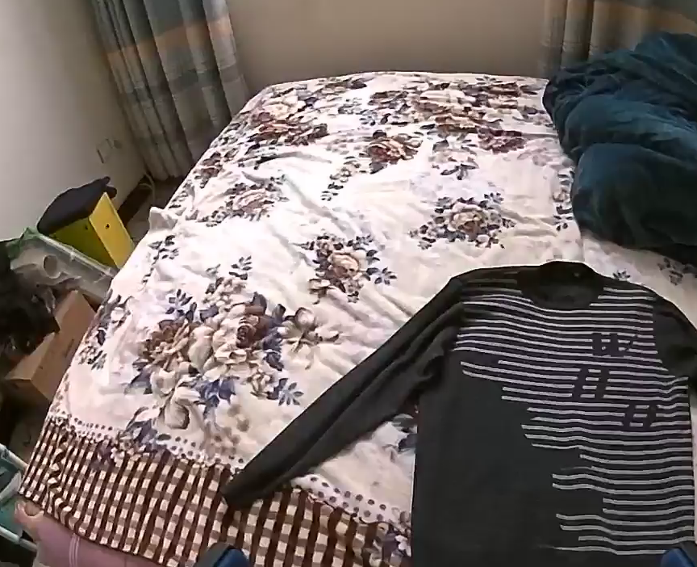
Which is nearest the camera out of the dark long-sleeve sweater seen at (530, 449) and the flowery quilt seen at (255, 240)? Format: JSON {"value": "dark long-sleeve sweater"}
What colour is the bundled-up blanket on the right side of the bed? The bundled-up blanket is dark teal.
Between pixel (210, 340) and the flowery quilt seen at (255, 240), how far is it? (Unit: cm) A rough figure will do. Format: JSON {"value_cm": 29}
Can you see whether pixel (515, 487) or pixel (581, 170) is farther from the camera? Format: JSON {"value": "pixel (581, 170)"}
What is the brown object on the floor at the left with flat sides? A cardboard box
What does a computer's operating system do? It manages the computer's hardware and lets other programs run on it.
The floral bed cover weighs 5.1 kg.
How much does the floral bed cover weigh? 5.1 kg
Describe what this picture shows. A dark striped long-sleeve top is laid out on a bed with a floral cover, with a bunched-up dark blanket on the right, curtains behind, and boxes and other items on the floor to the left.
